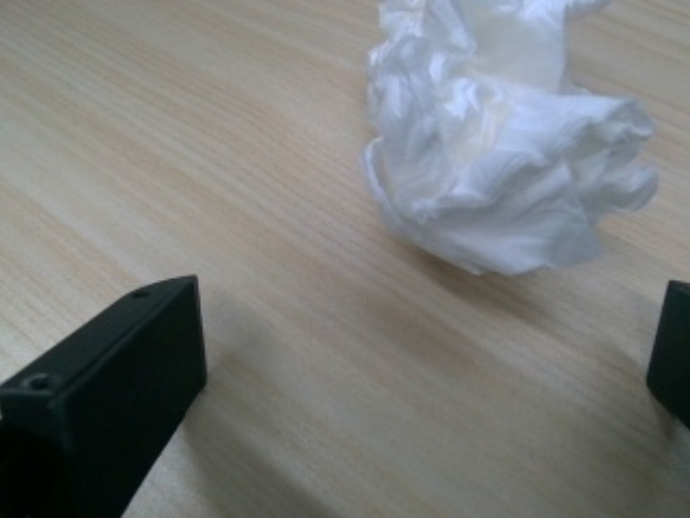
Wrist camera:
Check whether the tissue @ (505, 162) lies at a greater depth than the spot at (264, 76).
no
